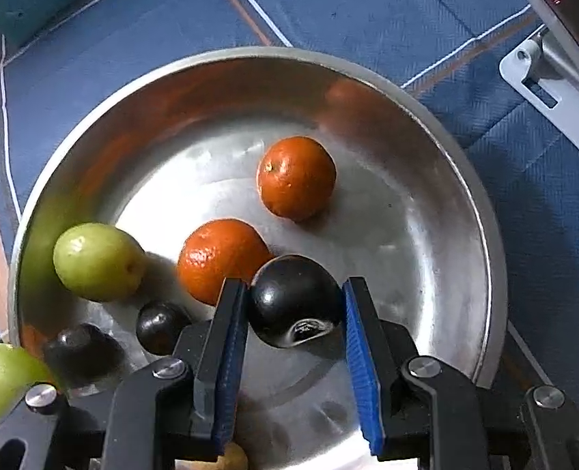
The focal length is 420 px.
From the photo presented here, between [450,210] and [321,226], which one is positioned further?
[321,226]

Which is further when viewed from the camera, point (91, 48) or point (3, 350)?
point (91, 48)

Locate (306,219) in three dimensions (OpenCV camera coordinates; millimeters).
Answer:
(8, -7, 201)

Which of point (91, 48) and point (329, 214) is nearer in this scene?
point (329, 214)

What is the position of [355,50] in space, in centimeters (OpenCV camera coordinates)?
(3.8, -10.5, 22.1)

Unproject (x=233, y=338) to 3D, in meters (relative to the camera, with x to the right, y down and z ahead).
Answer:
(-0.013, 0.025, 0.098)

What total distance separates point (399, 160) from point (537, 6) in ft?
0.330

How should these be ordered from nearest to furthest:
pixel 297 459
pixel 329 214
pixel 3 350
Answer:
pixel 3 350
pixel 297 459
pixel 329 214

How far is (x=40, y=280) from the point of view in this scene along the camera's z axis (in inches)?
7.64

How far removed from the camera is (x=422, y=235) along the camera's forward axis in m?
0.184

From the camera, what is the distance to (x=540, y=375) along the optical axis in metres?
0.161

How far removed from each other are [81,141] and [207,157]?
0.070m

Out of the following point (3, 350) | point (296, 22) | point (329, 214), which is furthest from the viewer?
point (296, 22)

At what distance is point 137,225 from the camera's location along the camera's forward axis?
0.215 m

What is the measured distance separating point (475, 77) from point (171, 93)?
0.549 feet

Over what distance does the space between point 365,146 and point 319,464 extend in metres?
0.150

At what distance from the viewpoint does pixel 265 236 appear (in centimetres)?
20.3

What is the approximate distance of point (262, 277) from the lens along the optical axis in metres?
0.122

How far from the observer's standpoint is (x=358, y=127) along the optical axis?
19.3 centimetres

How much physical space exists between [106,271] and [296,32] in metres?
0.173

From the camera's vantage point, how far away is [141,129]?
0.211 m

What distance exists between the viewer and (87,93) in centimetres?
24.6

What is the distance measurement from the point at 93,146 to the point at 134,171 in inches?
1.07
